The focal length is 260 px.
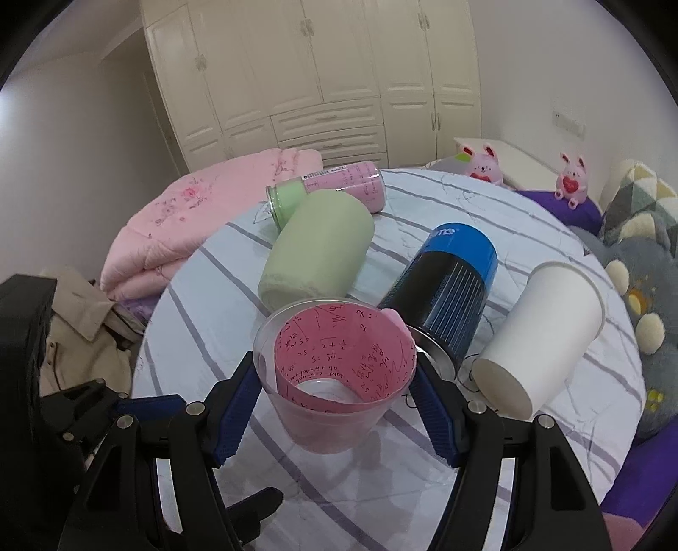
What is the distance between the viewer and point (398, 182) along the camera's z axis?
1.200 ft

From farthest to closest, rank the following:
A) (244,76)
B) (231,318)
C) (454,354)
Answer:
(244,76) > (231,318) > (454,354)

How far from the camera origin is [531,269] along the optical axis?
20.3 centimetres

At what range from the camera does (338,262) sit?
0.619ft

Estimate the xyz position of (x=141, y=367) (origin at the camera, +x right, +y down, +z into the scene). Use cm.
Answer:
(-19.3, 7.6, 20.1)

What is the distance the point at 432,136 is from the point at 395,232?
5.981 feet

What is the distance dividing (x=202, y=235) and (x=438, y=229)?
745 millimetres

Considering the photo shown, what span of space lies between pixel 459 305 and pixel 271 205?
214 millimetres

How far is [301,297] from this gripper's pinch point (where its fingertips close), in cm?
6.1

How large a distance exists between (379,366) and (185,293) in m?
0.244

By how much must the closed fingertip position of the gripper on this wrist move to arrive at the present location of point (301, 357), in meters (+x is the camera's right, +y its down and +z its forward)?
(-0.019, -0.001, 0.005)

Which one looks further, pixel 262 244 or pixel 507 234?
pixel 262 244

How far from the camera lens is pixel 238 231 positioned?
0.343 metres

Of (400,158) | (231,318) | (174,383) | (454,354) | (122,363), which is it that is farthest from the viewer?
(400,158)

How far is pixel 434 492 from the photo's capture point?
0.106 metres

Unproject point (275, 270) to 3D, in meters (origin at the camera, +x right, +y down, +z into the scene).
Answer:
(-0.041, -0.014, 0.179)

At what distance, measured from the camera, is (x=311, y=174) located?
276 mm

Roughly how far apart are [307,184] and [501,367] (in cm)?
24.9

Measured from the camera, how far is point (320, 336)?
0.133m

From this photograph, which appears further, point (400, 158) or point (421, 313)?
point (400, 158)

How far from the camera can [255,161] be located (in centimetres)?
117.7

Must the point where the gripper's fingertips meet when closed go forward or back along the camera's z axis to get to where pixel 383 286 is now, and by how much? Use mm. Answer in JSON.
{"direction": "forward", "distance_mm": 96}

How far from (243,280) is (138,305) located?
36.62 inches

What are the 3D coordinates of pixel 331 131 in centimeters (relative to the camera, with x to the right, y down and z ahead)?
(-2.0, -112.2, 160.3)

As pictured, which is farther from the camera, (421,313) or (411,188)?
(411,188)

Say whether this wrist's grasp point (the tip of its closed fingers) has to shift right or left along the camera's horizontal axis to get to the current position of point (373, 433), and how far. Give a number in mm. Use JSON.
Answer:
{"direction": "right", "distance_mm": 23}

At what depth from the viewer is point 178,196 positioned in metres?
0.992
